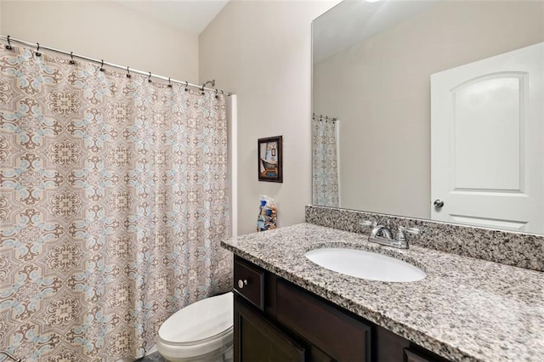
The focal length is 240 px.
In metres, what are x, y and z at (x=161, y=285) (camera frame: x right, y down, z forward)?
(-0.77, 0.74, 1.68)

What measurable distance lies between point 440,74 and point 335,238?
775 millimetres

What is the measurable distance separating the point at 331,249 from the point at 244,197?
1.03m

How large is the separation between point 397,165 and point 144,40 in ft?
7.84

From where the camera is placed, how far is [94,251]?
1.43 meters

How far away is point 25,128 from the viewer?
126 centimetres

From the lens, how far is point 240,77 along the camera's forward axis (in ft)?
6.28

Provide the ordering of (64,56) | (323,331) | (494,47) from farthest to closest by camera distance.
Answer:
(64,56) → (494,47) → (323,331)

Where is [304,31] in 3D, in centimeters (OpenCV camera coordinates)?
(19, -87, 141)

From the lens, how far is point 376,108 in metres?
1.13

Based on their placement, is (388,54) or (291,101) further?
(291,101)

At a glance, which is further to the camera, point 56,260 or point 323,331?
point 56,260

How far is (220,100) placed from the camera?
1.98 meters

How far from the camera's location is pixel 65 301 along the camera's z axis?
1367mm

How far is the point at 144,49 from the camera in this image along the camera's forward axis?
2195mm

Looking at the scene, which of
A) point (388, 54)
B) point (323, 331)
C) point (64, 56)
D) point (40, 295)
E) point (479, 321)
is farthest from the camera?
point (64, 56)

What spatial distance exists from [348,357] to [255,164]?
1363 mm

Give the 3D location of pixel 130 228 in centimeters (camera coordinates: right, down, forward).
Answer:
(-92, 31, 156)

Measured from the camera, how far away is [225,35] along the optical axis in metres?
2.08

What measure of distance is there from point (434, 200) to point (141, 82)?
181 centimetres

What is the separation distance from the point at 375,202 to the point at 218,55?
1890mm

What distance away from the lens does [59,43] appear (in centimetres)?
181

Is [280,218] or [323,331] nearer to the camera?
[323,331]
